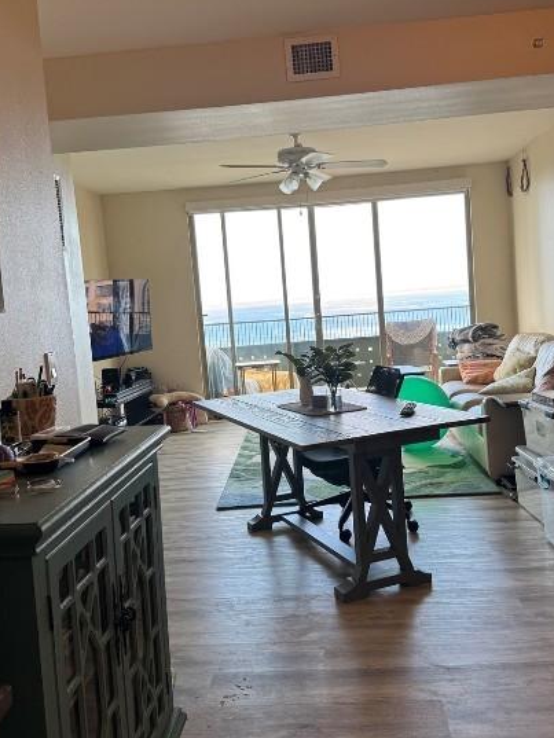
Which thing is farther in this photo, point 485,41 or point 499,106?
point 499,106

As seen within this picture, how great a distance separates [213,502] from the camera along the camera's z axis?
5055mm

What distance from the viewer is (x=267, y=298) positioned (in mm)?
8841

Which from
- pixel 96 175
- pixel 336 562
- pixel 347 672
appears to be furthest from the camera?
pixel 96 175

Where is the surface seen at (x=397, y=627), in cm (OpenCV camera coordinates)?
(50, 106, 297)

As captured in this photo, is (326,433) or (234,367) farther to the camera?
(234,367)

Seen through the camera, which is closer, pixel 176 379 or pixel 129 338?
pixel 129 338

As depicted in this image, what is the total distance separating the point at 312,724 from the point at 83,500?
1.32 metres

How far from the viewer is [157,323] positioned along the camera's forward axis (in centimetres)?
881

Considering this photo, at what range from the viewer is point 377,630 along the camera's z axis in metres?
2.96

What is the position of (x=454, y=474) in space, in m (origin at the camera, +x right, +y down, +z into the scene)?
(1.28, 0.76, 5.18)

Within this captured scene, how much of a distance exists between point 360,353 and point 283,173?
2530mm

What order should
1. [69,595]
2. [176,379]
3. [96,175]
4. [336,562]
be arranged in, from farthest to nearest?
1. [176,379]
2. [96,175]
3. [336,562]
4. [69,595]

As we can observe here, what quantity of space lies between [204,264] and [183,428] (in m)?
2.09

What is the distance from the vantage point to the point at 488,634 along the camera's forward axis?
2833mm

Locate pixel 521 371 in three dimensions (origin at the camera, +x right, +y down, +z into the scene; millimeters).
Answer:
(2075, 21, 6038)

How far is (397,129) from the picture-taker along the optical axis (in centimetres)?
608

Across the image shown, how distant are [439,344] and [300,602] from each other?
6.04 m

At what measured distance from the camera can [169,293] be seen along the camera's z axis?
8768 mm

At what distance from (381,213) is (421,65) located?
5.10 metres

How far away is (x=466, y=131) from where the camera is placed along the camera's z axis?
6.37 metres

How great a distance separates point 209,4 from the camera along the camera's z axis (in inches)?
122

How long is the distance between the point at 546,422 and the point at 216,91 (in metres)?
2.48
